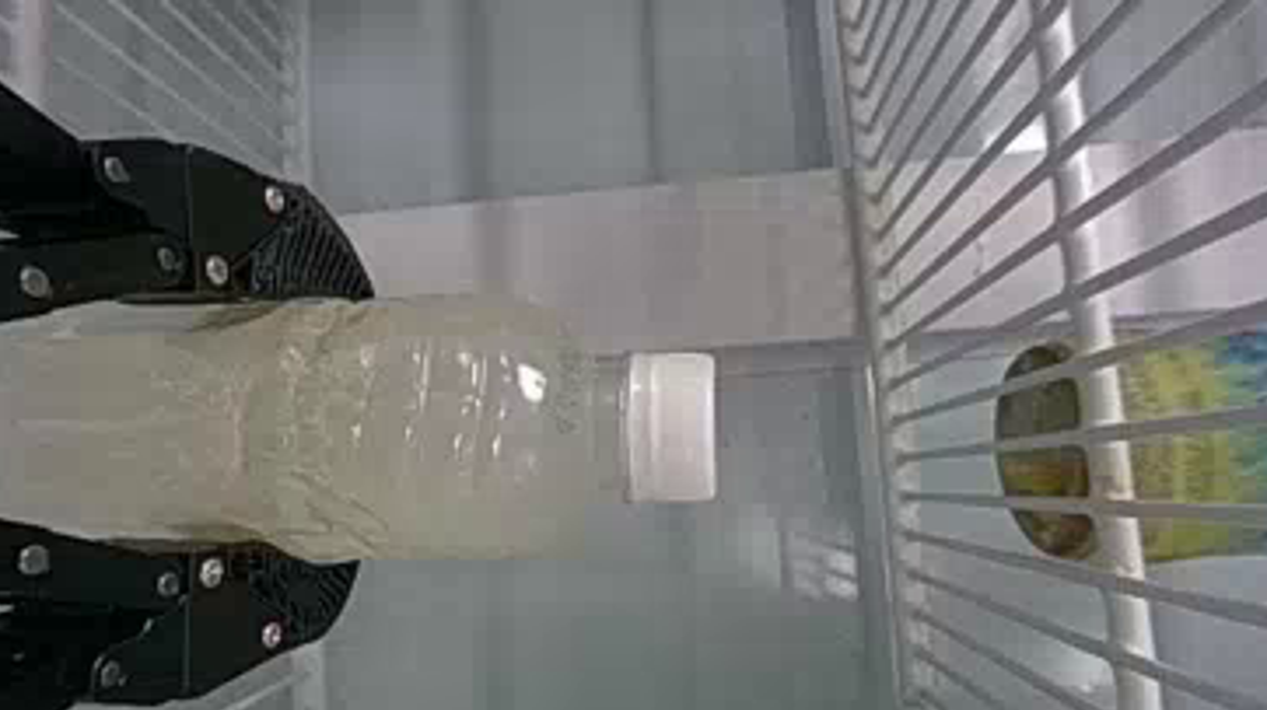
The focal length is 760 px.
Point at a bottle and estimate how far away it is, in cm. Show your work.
Location: (379, 428)
Endpoints: (345, 304), (351, 559)
Apparent span = sqrt((351 - 345)^2 + (559 - 304)^2) = 255 px
True span: about 5.0 cm
Distance = focal length * true span / apparent span = 760 * 5.0 / 255 = 14.9 cm
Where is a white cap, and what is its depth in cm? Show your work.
Location: (673, 375)
Endpoints: (672, 355), (672, 498)
Apparent span = 498 - 355 = 143 px
True span: about 2.8 cm
Distance = focal length * true span / apparent span = 760 * 2.8 / 143 = 14.9 cm
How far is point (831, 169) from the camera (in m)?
0.363
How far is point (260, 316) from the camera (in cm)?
15.0
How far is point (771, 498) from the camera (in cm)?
37.6
